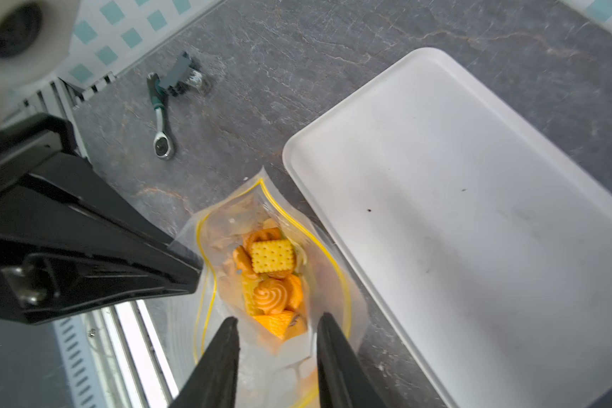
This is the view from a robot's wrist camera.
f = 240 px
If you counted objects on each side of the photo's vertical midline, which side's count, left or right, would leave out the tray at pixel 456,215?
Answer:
left
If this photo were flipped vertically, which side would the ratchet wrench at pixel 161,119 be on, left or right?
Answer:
left
